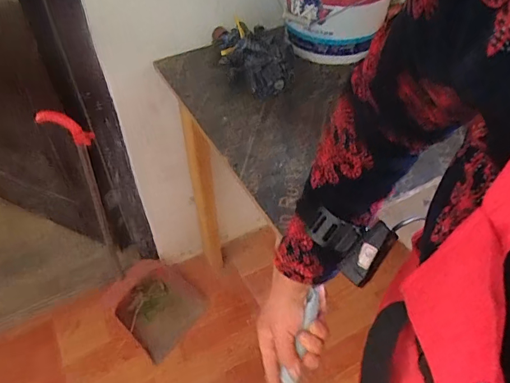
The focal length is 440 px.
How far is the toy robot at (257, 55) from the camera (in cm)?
93.4
